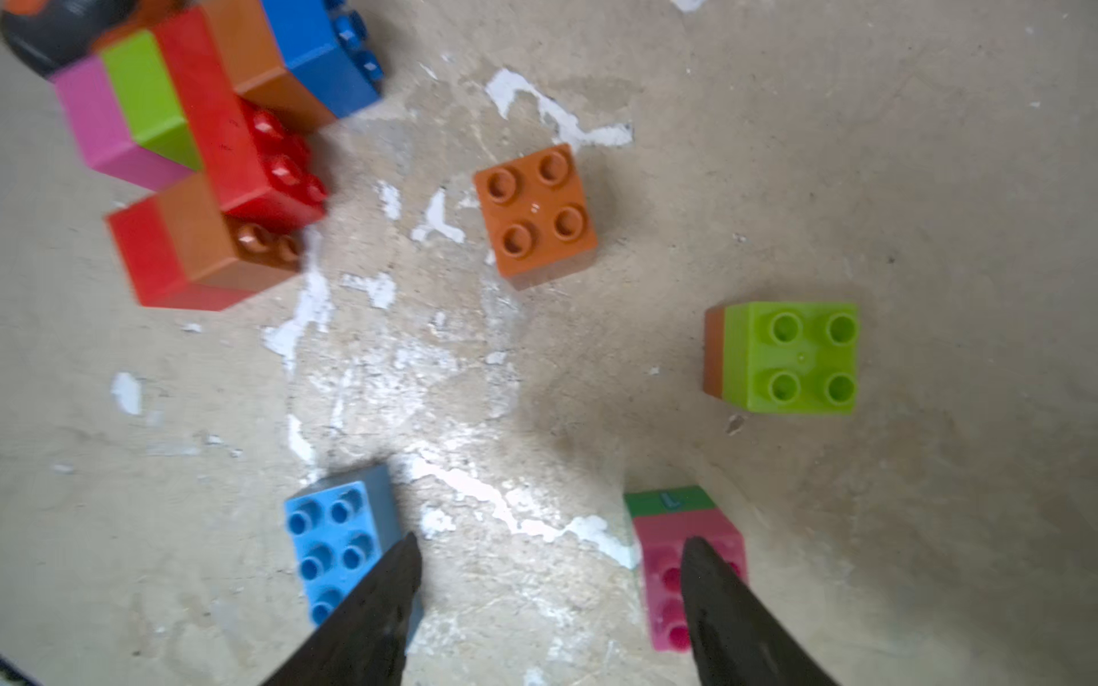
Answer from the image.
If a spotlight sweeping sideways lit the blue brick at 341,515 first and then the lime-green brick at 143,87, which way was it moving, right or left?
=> left
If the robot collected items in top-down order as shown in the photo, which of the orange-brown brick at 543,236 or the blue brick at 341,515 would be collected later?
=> the blue brick
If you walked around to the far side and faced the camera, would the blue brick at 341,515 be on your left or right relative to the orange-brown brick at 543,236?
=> right
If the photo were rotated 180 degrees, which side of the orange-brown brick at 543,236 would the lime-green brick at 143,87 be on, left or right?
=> right
